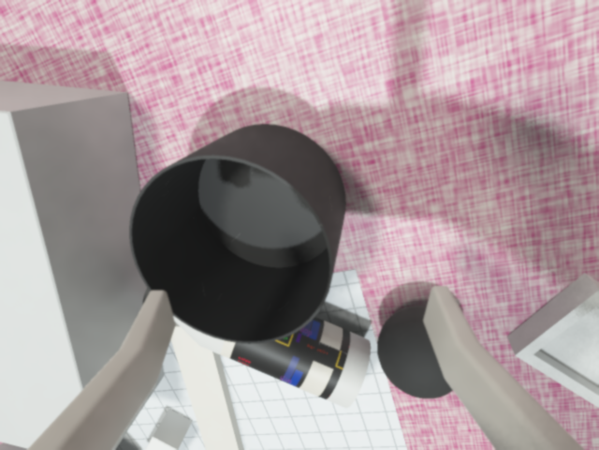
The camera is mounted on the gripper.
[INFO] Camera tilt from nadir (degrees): 27
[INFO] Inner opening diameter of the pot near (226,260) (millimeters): 99
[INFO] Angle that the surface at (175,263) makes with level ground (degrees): 90
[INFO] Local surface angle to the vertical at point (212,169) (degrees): 90
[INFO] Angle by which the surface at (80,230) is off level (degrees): 90
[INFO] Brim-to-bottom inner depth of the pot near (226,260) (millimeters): 76
